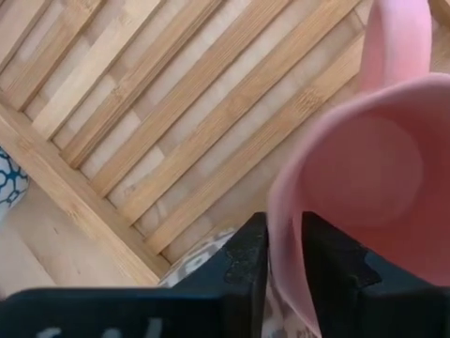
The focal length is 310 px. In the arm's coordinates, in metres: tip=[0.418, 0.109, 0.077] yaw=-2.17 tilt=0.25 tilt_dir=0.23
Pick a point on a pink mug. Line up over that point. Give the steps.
Pink mug: at (401, 188)
Going straight down, the gripper lands at: (288, 222)
Gap right in the picture ~ 0.057 m
Gap up in the picture ~ -0.002 m
Picture right, in the arm's axes = (cos(yaw), sin(yaw)) = (cos(-2.17), sin(-2.17)) = (-0.564, -0.826)
Picture up, in the arm's axes = (-sin(yaw), cos(yaw)) = (0.826, -0.564)
Move = gap right * picture right + gap up * picture up = 0.057 * (-0.564, -0.826) + (-0.002) * (0.826, -0.564) = (-0.034, -0.046) m
Target = tip + move = (0.418, 0.109) + (-0.034, -0.046) = (0.384, 0.063) m
Distance to move = sqrt((-0.034)**2 + (-0.046)**2) = 0.057 m
Already lined up (within 0.02 m)? 0.057 >= 0.02, so no
